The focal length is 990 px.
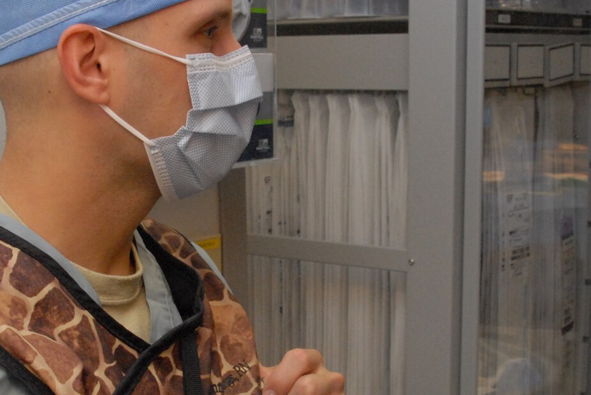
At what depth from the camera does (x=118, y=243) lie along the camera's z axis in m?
1.15

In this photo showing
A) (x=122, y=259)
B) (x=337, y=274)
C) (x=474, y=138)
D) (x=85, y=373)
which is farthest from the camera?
(x=337, y=274)

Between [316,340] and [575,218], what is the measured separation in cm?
73

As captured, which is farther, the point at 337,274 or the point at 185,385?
the point at 337,274

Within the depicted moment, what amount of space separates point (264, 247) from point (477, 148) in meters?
0.59

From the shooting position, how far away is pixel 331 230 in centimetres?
227

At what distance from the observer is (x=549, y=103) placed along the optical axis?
239 cm

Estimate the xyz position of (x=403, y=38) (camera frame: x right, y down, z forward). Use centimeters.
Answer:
(21, -31, 199)

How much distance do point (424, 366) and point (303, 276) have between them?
45 centimetres

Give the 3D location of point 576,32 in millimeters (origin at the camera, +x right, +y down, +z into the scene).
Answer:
(653, -383, 2404)

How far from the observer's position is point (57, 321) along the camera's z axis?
3.30 feet

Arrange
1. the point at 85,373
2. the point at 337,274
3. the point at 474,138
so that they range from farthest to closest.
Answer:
the point at 337,274
the point at 474,138
the point at 85,373

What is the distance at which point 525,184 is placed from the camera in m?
2.30

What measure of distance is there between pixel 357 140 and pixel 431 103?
1.07 ft

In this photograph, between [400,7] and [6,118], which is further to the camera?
[400,7]

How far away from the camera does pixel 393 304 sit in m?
2.22

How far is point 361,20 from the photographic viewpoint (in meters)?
2.18

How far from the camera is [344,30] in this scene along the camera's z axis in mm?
2274

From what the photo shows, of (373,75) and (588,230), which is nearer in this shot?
(373,75)

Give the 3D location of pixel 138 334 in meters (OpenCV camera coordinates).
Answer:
(-0.18, 0.16, 1.14)

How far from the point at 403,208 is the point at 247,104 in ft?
3.40

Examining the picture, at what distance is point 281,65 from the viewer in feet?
7.29

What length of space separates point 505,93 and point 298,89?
1.47ft
